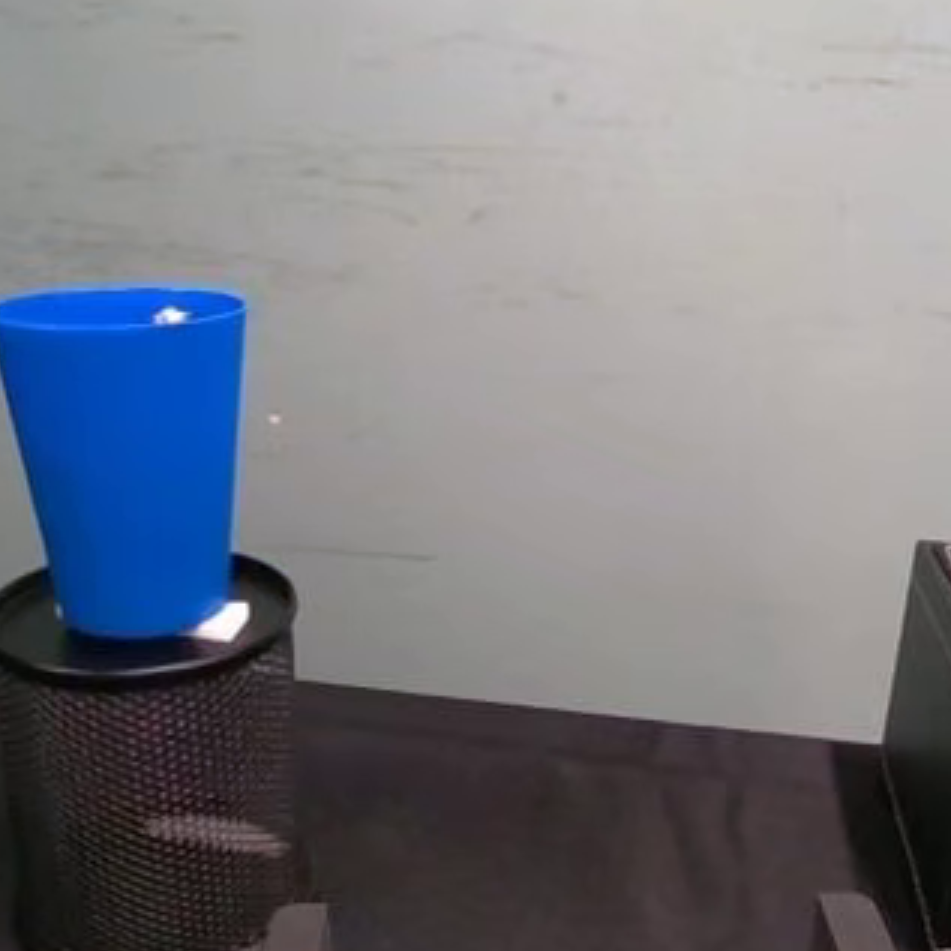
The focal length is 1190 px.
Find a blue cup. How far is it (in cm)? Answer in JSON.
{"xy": [121, 373], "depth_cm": 26.6}
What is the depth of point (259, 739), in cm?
31.0
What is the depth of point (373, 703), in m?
0.491
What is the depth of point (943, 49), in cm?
66.5
